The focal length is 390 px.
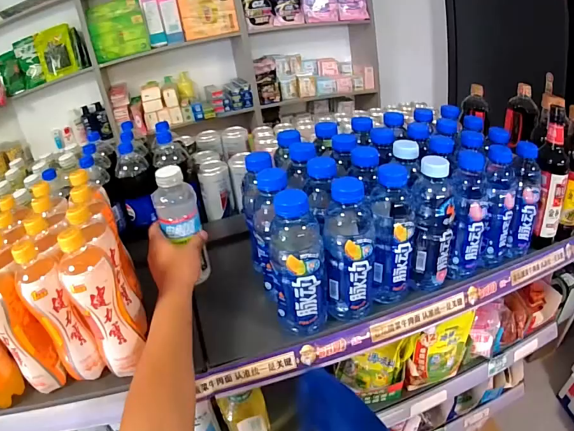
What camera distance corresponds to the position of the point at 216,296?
24.97 inches

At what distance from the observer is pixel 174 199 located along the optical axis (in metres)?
0.59

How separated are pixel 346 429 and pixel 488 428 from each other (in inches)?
46.16

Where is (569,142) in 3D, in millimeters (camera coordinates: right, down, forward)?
(528, -156, 579)

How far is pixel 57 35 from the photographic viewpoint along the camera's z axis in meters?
1.50

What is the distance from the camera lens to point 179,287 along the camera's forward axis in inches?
19.37

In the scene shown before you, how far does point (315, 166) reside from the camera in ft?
1.75

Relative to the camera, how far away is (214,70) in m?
2.03

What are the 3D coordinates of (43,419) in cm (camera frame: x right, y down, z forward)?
(-37.0, 30.7, 45.4)

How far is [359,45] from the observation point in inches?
83.12

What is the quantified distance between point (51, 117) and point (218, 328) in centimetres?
175.8

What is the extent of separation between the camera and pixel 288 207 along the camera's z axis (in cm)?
45.3

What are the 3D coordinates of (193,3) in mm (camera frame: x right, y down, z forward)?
(-385, -998, 1592)

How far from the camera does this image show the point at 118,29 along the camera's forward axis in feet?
5.02
